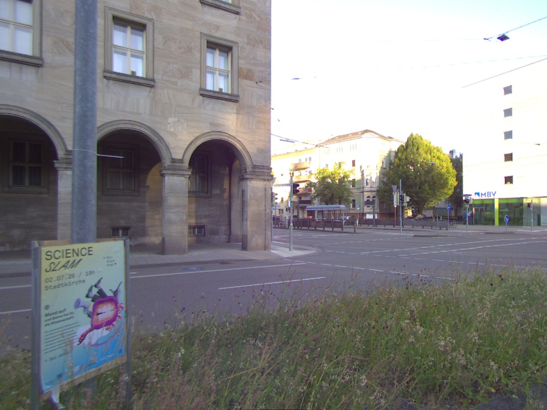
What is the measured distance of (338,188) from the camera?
200 ft

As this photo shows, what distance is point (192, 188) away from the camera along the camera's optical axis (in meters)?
17.9

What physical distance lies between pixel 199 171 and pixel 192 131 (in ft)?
13.3

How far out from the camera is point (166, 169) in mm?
13607

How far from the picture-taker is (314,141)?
75747 millimetres

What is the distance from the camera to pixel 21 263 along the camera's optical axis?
35.6 ft

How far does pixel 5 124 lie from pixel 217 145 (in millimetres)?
8977

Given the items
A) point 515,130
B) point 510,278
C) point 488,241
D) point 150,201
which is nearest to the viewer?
point 510,278

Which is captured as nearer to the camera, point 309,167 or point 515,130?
point 515,130

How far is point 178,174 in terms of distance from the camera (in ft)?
45.6

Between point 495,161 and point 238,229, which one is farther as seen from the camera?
point 495,161

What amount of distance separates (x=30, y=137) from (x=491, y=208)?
53796 mm

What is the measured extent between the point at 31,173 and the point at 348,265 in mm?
13741

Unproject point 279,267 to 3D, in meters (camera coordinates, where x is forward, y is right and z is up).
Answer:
(10.69, 0.17, -1.89)

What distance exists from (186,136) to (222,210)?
539 centimetres

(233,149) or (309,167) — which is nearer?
(233,149)

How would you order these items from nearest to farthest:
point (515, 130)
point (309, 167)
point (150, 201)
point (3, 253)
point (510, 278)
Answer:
point (510, 278)
point (3, 253)
point (150, 201)
point (515, 130)
point (309, 167)

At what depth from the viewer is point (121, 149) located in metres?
16.4

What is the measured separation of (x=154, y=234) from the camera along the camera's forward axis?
1668 centimetres

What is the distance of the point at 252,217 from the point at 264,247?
4.86 ft

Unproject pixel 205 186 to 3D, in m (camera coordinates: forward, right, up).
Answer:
(18.05, -3.61, 0.97)

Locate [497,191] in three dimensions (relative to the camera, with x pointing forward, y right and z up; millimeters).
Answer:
(51587, 34920, 2047)

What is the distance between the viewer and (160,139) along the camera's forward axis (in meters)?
13.6
